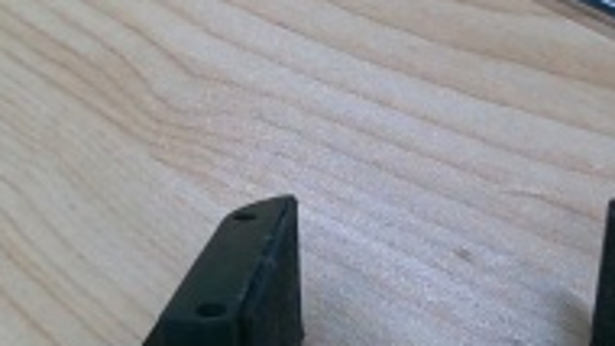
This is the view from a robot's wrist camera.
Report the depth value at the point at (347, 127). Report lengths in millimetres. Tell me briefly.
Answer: Approximately 132 millimeters.
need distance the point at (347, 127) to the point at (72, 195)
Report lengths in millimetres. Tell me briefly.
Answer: About 50 millimeters.
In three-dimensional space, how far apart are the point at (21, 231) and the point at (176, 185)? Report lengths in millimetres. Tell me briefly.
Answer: About 27 millimeters, straight-line.
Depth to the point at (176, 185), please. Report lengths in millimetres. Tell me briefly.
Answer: Approximately 128 millimeters.
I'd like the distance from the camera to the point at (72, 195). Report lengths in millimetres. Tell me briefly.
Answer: Approximately 129 millimeters.
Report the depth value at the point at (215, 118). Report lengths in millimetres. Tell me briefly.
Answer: Depth: 136 millimeters.
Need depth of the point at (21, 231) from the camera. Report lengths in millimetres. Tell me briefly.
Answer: Approximately 126 millimeters.
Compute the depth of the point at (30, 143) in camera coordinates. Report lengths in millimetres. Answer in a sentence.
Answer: The depth is 137 millimeters.
